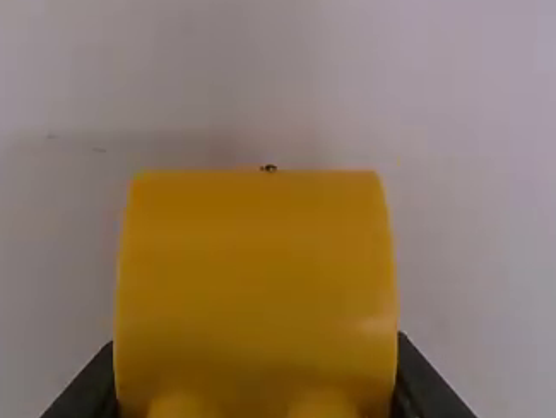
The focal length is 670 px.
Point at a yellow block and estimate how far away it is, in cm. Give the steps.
Pixel: (257, 314)
Edges: (115, 353), (396, 353)
Span in the image = 396 - 115 = 281 px
Real span ~ 3.1 cm
Distance = focal length * real span / span in the image = 670 * 3.1 / 281 = 7.4 cm
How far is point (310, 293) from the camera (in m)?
0.074
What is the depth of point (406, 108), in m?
0.106
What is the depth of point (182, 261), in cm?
7.6
